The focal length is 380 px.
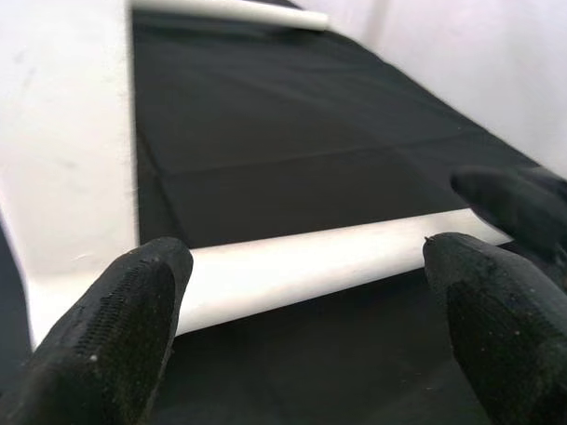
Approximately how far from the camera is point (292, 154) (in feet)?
1.430

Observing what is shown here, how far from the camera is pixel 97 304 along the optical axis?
0.216 ft

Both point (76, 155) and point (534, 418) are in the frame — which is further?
point (76, 155)

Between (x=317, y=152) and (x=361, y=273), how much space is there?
23.8cm

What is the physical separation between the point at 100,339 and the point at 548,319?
7.3cm

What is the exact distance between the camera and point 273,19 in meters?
0.781

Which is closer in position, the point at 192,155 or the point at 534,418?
the point at 534,418

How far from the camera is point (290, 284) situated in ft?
0.732

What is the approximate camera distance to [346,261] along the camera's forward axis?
0.782 feet

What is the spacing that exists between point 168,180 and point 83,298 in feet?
0.960

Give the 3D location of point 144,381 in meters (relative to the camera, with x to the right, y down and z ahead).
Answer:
(-0.027, 0.033, 0.073)

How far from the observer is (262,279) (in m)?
0.217

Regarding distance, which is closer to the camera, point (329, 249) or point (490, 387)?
point (490, 387)

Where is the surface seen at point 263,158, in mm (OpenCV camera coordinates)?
(-22, -59, 414)

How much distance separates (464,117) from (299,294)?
1.907 feet

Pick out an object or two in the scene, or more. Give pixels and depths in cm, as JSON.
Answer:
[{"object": "leg", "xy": [308, 259], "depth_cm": 23.1}]

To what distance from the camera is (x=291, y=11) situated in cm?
79.3

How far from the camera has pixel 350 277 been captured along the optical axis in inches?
9.45
